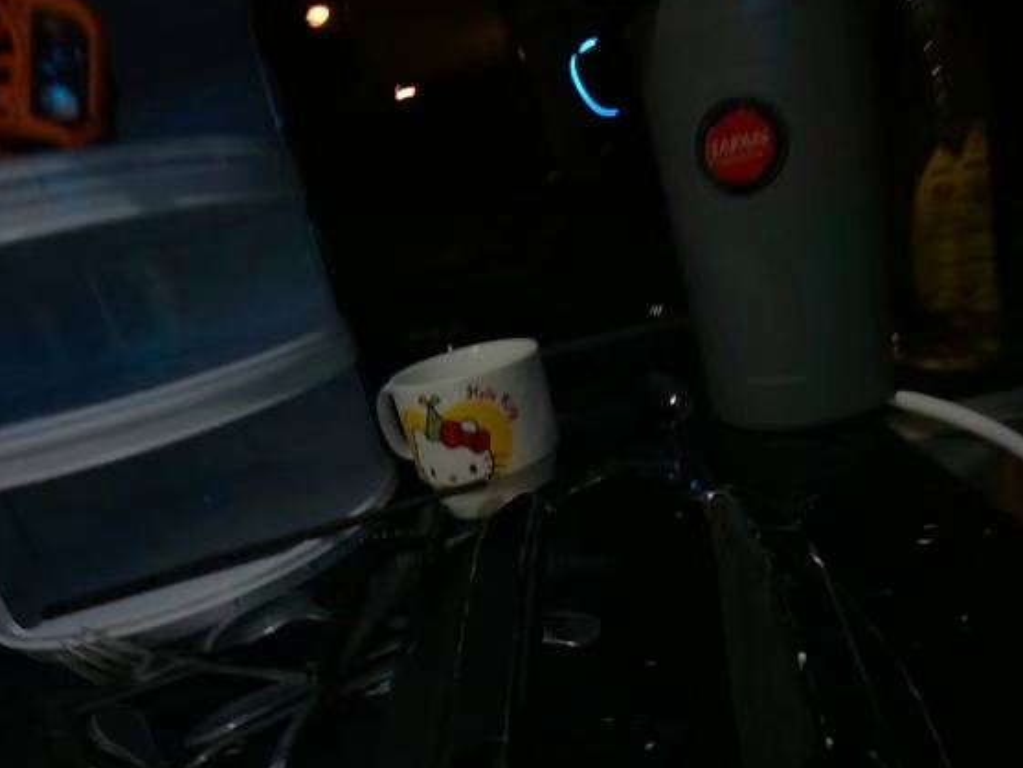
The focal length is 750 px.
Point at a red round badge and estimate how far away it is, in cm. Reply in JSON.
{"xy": [741, 149], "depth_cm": 38.6}
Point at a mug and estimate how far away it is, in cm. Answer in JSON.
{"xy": [467, 412], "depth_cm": 39.6}
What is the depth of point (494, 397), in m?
0.399
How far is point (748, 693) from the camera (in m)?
0.084
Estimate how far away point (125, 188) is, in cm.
33.1
